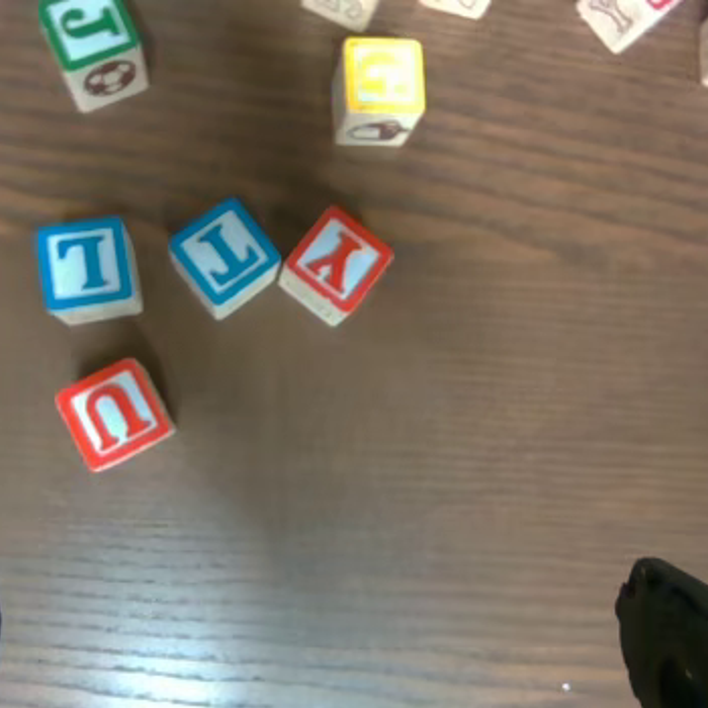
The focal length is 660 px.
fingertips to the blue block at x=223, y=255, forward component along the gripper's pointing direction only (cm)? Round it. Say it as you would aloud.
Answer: Sixteen centimetres.
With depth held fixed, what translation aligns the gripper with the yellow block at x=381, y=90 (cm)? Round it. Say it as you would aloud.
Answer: Right: three centimetres, then up: six centimetres.
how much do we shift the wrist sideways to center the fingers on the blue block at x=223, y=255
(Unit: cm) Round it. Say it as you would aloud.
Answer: Left: three centimetres.
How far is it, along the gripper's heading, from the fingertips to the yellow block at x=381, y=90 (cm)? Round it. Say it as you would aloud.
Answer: Twenty centimetres.
